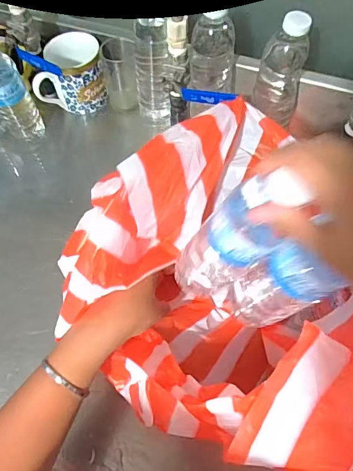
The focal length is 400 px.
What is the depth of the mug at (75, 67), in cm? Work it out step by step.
Edge pixels: (72, 31), (72, 113)
Actual span ≈ 14.1 cm
Apparent span = 113 - 31 = 82 px
Depth = focal length · actual span / apparent span = 400 · 14.1 / 82 = 68.8 cm
